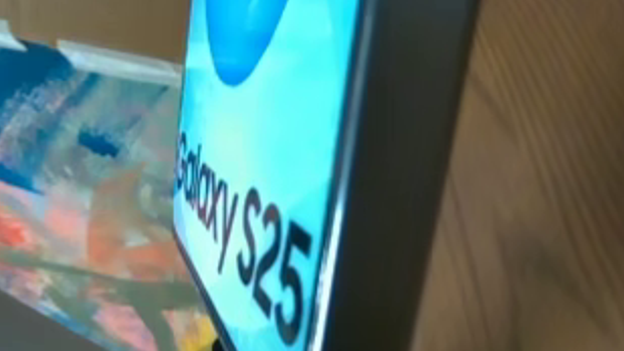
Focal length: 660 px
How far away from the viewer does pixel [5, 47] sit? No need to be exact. Looks like 83 cm.
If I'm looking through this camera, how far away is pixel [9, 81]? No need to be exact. 87 cm.
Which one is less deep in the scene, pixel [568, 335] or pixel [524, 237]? That's pixel [568, 335].
